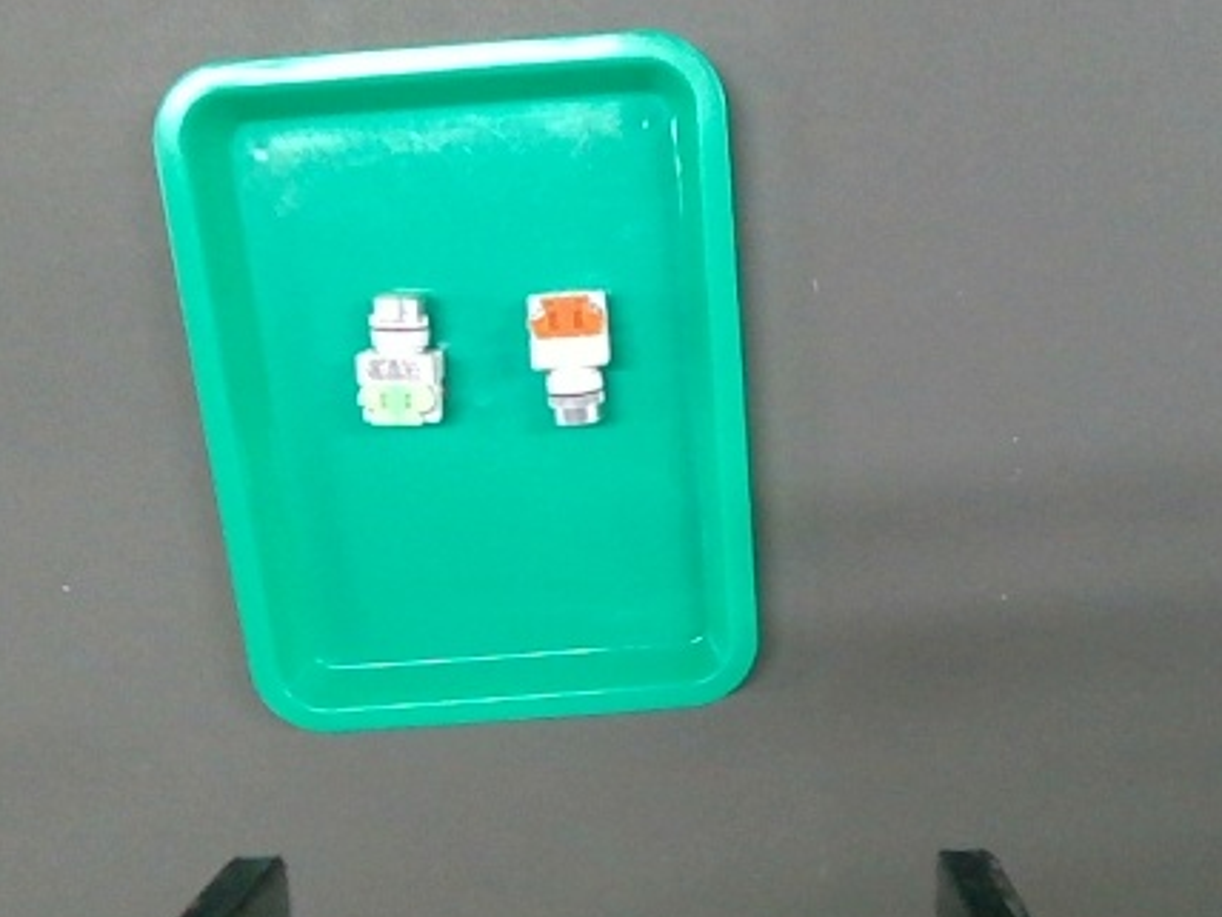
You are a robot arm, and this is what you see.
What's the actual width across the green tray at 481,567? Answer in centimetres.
26.2 centimetres
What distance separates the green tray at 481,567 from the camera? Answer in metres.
0.591 metres
